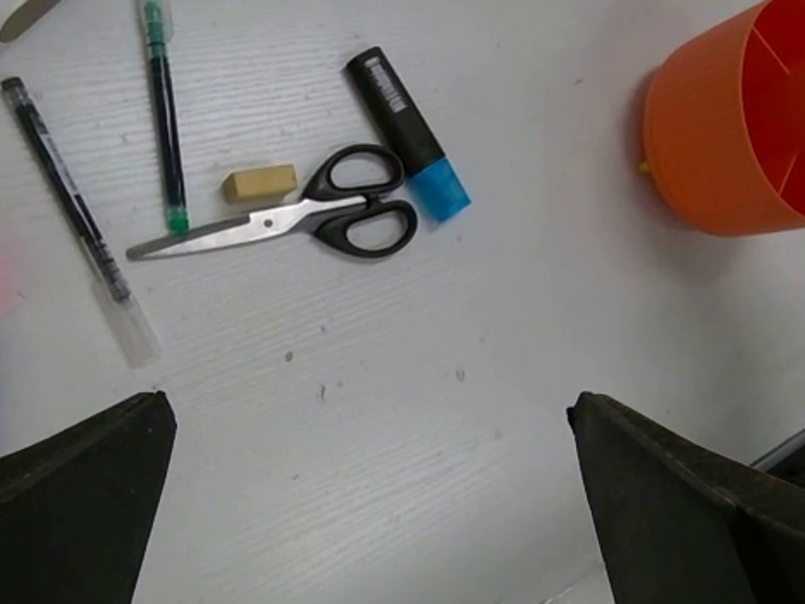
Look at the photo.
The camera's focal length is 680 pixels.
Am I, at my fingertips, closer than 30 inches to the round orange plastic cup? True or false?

True.

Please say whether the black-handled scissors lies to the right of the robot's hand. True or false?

False.

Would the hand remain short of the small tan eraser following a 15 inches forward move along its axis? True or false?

False.

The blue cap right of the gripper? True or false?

True.

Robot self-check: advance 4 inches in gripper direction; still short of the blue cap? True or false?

True.

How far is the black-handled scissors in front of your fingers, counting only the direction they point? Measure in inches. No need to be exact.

Still 8 inches.

